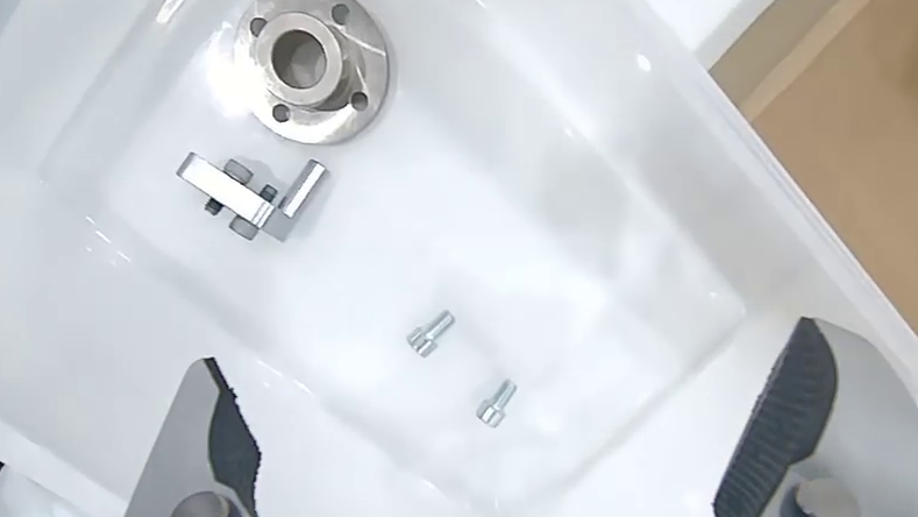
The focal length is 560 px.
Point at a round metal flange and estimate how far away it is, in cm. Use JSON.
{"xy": [317, 48], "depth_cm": 21.2}
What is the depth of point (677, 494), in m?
0.299
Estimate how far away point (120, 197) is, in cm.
22.2
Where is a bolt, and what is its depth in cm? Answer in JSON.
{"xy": [492, 411], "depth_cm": 26.9}
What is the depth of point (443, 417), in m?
0.269
